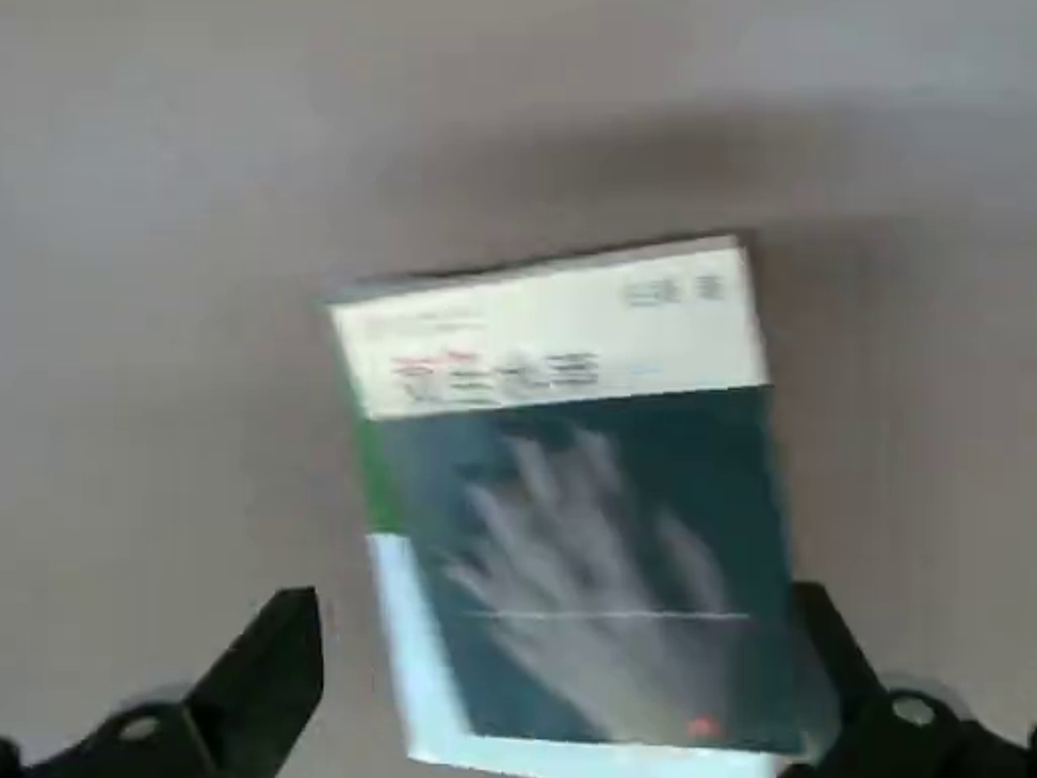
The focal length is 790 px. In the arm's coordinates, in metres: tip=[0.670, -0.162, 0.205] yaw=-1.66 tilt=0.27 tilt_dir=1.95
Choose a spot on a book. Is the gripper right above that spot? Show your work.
Book: pixel (564, 413)
Spot straight below the gripper: (670, 377)
Gap right in the picture ~ -0.041 m
Gap up in the picture ~ -0.019 m
Picture right, in the arm's axes = (cos(yaw), sin(yaw)) = (cos(-1.66), sin(-1.66)) = (-0.089, -0.996)
Picture up, in the arm's axes = (-sin(yaw), cos(yaw)) = (0.996, -0.089)
Move = gap right * picture right + gap up * picture up = -0.041 * (-0.089, -0.996) + (-0.019) * (0.996, -0.089) = (-0.015, 0.043) m
Goal = tip + move = (0.670, -0.162) + (-0.015, 0.043) = (0.655, -0.119) m
Distance to move = sqrt((-0.015)**2 + 0.043**2) = 0.046 m
Lined up (within 0.02 m)? 0.046 >= 0.02, so no
